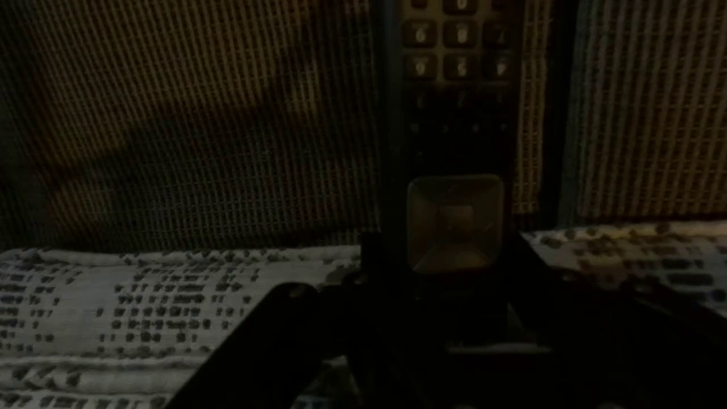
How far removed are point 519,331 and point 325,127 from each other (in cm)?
14.6

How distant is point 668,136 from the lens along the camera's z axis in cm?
18.5

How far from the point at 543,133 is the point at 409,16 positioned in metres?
0.126

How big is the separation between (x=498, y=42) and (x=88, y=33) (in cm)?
22.8

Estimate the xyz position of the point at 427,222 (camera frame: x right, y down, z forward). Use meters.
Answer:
(0.021, 0.005, 0.142)

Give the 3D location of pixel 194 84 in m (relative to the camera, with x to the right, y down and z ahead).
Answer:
(-0.098, -0.070, 0.238)

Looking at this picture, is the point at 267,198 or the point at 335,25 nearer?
the point at 335,25

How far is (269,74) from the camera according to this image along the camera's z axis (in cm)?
22.9

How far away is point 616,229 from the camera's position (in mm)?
189

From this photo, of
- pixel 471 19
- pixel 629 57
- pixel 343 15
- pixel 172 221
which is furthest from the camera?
pixel 172 221

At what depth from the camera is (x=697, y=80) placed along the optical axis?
174mm

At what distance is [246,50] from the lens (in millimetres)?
225

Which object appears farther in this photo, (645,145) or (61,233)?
(61,233)

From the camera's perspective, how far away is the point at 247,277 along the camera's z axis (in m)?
0.222

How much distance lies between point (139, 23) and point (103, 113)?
0.063 m

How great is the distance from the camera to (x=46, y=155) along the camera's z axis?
0.894ft

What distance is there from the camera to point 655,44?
17.5cm

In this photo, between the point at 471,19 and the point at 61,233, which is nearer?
the point at 471,19

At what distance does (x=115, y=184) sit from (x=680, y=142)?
31.5 cm

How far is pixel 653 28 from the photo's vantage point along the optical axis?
0.173 metres

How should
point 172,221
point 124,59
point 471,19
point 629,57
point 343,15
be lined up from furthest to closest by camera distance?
point 172,221
point 124,59
point 343,15
point 629,57
point 471,19

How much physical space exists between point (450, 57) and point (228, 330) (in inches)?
6.39

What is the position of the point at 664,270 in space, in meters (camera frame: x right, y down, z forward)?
(0.120, 0.025, 0.168)
